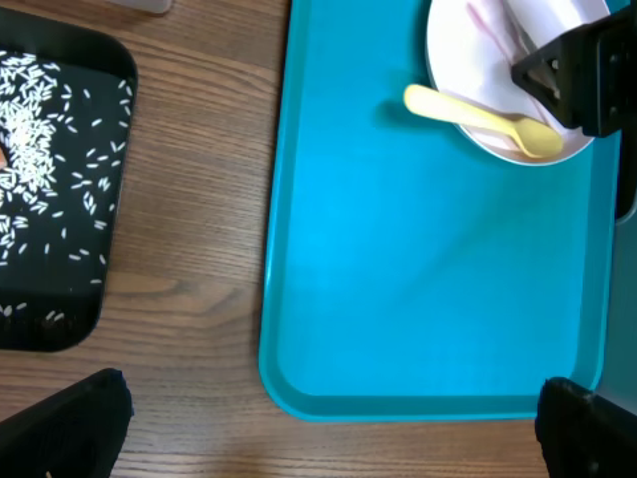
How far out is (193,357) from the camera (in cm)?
30.4

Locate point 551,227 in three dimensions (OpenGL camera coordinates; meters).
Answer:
(0.207, 0.010, -0.374)

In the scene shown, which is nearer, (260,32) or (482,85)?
(260,32)

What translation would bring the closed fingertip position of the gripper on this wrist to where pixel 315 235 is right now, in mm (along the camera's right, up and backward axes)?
(-5, 36, -228)

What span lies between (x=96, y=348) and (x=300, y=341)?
138 millimetres

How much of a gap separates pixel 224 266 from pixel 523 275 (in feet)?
0.82

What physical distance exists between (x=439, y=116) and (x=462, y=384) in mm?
217

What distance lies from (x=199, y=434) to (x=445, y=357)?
0.20 metres

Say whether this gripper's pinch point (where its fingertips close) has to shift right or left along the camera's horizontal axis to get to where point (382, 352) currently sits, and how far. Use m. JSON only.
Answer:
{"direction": "right", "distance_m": 0.048}

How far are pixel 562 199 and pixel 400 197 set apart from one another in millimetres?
158

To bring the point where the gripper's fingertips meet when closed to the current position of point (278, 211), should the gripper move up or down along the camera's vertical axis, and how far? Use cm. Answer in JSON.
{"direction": "up", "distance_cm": 5.3}

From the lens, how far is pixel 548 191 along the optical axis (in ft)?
1.22

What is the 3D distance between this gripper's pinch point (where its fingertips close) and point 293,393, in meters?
0.23

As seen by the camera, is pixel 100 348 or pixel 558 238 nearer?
pixel 100 348

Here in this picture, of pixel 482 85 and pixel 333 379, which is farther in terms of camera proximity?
pixel 482 85

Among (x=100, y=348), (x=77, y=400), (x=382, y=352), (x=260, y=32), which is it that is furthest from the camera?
(x=382, y=352)

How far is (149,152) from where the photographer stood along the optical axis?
297mm

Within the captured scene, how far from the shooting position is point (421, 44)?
0.34 m

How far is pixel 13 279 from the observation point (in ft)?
0.91

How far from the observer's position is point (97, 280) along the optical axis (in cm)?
28.7

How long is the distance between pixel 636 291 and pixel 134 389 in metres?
0.41

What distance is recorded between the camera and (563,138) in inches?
14.15

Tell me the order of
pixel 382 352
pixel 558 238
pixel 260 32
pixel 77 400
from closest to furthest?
pixel 77 400 → pixel 260 32 → pixel 382 352 → pixel 558 238

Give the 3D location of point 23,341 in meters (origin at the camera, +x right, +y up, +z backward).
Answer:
(-0.181, -0.063, -0.269)

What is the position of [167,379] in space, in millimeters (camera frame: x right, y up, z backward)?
(-104, -97, -300)

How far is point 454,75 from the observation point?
0.34m

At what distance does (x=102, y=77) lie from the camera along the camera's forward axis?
0.943 ft
